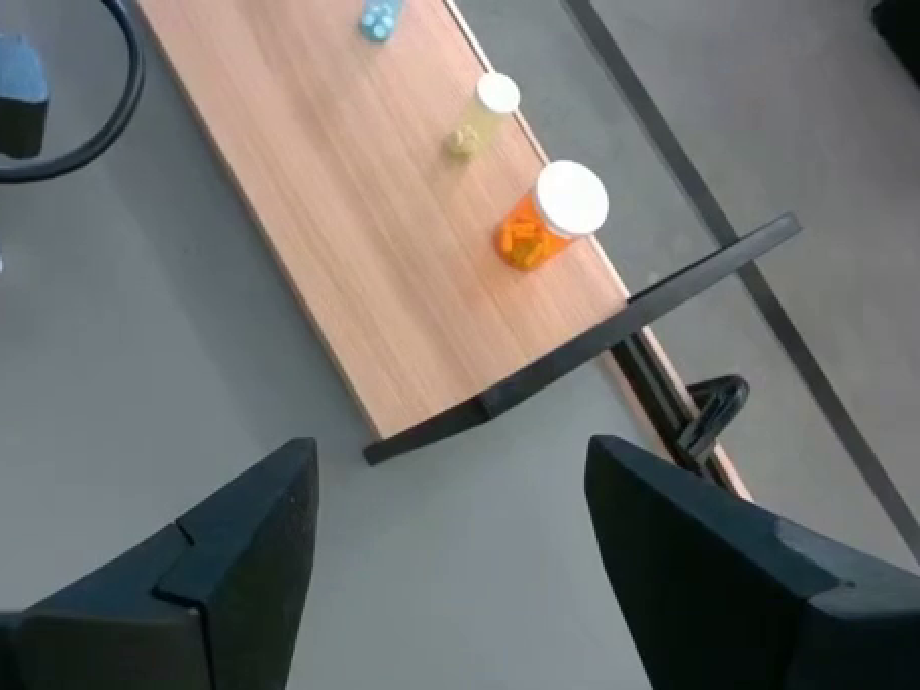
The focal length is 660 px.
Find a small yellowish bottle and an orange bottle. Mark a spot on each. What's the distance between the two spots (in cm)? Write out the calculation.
Small yellowish bottle: at (494, 104), depth ≈ 37.4 cm
Orange bottle: at (557, 215), depth ≈ 36.1 cm
Offset across the image ≈ 7.4 cm
Depth offset = 37.4 - 36.1 = 1.3 cm
Distance = √(offset across the image² + depth offset²) = √(7.4² + 1.3²) = 7.5 cm
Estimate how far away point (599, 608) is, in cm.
42.7
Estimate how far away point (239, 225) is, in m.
0.420
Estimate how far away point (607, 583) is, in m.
0.432
